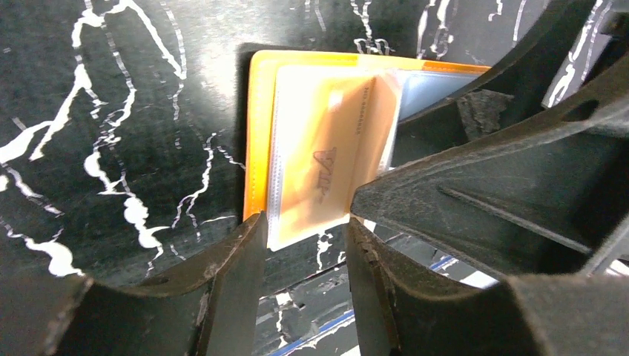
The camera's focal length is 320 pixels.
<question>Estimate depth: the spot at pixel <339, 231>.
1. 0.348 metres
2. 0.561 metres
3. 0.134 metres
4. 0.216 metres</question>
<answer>4.</answer>
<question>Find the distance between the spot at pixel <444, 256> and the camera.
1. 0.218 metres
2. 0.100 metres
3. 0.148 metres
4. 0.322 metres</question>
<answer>4.</answer>
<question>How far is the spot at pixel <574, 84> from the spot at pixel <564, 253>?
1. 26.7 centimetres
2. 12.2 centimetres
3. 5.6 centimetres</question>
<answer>1.</answer>
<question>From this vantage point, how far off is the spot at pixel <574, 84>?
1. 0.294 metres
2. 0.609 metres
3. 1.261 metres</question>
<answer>1.</answer>
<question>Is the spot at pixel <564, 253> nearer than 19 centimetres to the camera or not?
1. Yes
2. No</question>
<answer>1.</answer>
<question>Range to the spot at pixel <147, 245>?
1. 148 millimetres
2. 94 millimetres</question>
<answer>1.</answer>
